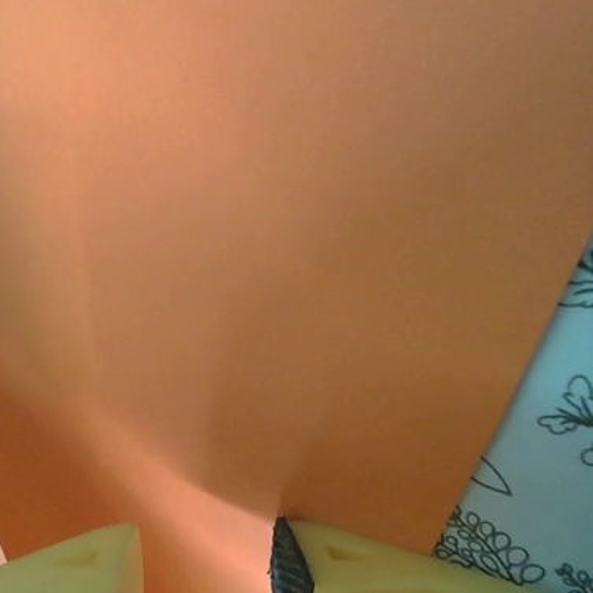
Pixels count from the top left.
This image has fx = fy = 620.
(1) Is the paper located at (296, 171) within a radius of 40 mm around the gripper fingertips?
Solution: no
